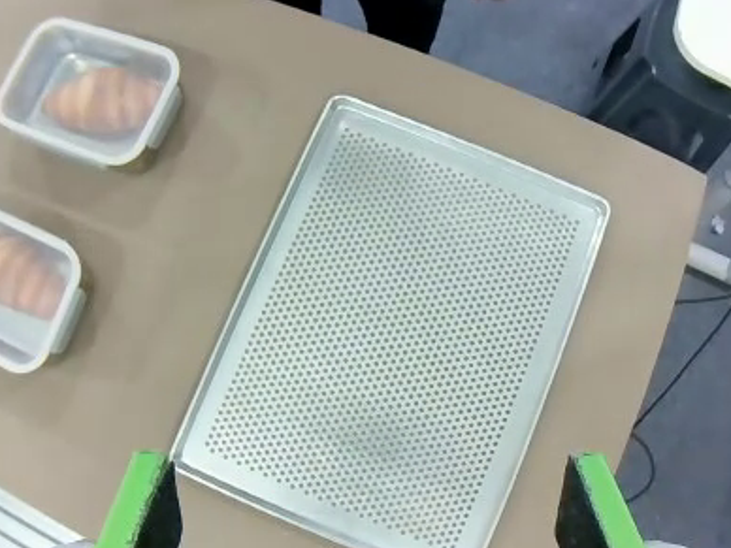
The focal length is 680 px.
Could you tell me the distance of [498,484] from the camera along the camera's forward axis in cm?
61.3

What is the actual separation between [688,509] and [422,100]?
1292 mm

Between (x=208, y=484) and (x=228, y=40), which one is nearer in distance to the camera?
(x=208, y=484)

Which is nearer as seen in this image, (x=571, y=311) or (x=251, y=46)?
(x=571, y=311)

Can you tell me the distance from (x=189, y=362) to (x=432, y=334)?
236mm

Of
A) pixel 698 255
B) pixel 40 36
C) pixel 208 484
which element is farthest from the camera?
pixel 698 255

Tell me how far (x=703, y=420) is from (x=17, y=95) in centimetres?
156.3

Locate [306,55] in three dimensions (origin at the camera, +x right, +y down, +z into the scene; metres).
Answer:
(-0.063, -0.233, 0.700)

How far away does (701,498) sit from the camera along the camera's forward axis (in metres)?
1.46

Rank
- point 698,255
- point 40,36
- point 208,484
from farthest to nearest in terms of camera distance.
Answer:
point 698,255
point 40,36
point 208,484

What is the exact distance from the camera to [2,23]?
28.22 inches

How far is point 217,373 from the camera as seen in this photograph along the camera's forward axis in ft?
2.09

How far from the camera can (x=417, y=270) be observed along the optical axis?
656 millimetres

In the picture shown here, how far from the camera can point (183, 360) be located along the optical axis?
0.64 meters

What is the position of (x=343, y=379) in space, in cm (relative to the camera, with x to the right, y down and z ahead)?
(-2.0, 9.9, 63.7)

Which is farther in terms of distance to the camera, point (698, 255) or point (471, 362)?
point (698, 255)

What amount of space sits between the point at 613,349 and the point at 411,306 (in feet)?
0.68

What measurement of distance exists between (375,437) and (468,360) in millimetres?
114

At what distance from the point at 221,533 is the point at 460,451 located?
9.53 inches

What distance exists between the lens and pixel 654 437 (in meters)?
1.49

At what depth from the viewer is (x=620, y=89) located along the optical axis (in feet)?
4.32

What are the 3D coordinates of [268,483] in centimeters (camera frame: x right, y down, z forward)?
(-9.2, 19.7, 61.8)

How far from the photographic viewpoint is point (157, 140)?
66.6 cm
